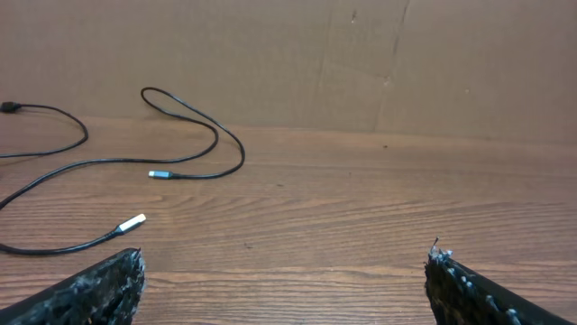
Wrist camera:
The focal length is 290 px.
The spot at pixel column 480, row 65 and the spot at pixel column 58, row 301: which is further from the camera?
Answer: spot at pixel column 480, row 65
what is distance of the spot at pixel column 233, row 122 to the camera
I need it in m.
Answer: 0.617
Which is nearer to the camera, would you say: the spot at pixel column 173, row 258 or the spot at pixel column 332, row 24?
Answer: spot at pixel column 173, row 258
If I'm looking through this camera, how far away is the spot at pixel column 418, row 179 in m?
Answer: 0.500
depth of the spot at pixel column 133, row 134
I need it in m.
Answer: 0.521
